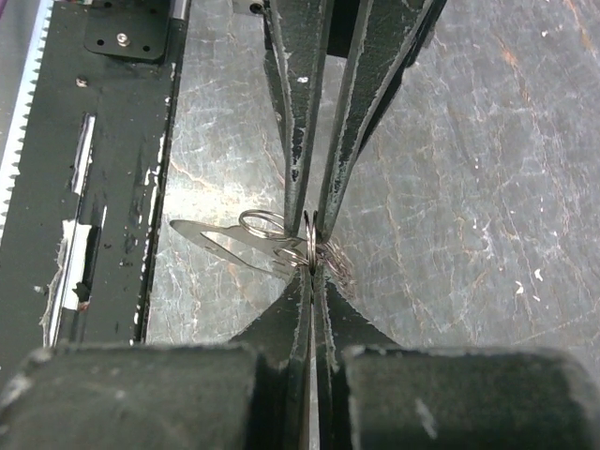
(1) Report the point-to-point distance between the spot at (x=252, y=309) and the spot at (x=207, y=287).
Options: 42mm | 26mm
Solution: 42mm
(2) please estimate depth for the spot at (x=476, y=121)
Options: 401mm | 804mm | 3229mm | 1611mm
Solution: 401mm
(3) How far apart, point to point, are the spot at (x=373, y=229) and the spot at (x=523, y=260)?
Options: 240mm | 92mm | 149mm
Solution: 149mm
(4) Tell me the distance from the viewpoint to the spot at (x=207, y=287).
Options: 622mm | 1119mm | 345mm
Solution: 345mm
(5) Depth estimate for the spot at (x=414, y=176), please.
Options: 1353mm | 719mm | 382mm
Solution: 382mm
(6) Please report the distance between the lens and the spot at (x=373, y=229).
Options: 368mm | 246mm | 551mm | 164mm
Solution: 368mm
